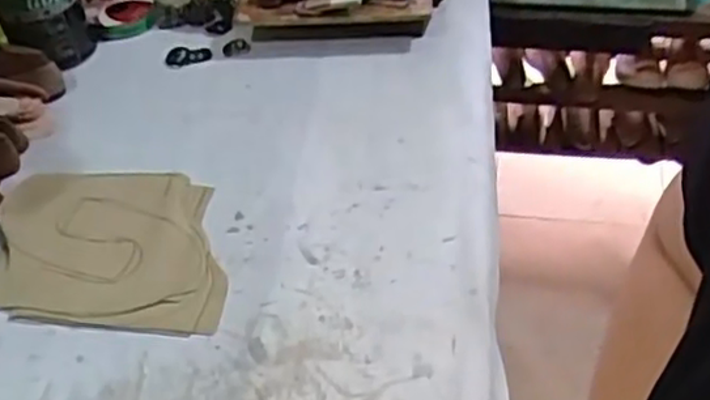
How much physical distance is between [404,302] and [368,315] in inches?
1.47

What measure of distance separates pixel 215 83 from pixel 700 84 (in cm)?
104.3

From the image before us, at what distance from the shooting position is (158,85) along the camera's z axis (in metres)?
1.07

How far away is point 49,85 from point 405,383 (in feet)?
2.08

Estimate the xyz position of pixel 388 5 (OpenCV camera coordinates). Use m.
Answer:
(0.044, -0.250, 1.087)

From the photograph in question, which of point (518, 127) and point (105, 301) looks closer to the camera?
point (105, 301)

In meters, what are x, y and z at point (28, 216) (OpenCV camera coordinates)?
(-0.356, 0.020, 0.870)

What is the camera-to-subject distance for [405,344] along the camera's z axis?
2.342 feet

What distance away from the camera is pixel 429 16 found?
1.09 m

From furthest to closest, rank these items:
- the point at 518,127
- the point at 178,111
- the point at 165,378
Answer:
the point at 518,127 > the point at 178,111 > the point at 165,378

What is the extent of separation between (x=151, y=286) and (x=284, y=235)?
0.15 m

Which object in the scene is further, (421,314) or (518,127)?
(518,127)

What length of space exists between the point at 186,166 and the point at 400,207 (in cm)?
25.6

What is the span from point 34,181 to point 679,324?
74.2cm

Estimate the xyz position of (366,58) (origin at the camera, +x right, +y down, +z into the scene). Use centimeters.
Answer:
(1.5, -18.2, 107.6)

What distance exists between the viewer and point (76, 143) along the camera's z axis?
963 millimetres

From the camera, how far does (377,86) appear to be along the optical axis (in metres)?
1.03

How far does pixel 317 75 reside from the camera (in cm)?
107.1

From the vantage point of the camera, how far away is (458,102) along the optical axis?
1.00 metres

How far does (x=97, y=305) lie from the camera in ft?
2.52

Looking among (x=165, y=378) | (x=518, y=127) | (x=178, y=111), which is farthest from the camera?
(x=518, y=127)

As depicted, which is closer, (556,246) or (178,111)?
(178,111)

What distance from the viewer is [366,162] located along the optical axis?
90.6 centimetres
